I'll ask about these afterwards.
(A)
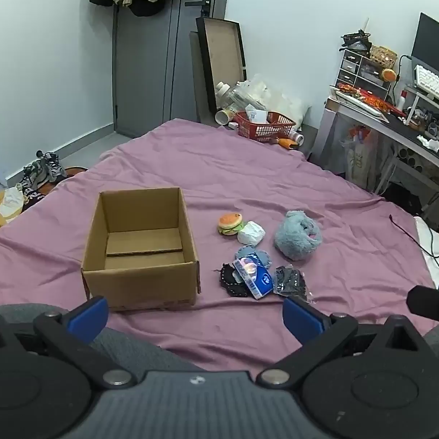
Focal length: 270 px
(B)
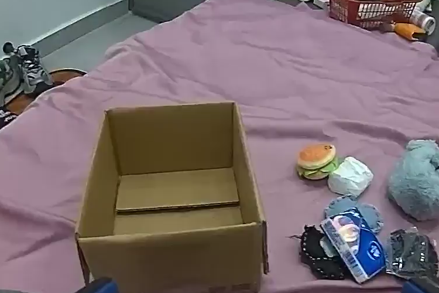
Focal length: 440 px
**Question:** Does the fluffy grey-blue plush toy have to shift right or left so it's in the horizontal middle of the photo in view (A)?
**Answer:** Left

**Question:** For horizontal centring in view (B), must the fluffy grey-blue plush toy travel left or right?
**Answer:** Left

